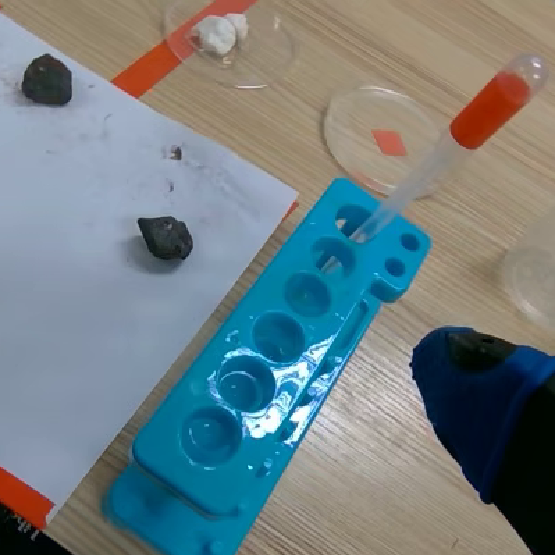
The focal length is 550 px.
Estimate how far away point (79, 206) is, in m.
0.281
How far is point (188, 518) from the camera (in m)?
0.214
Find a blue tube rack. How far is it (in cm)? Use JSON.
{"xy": [214, 451], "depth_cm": 17.3}
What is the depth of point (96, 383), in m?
0.245
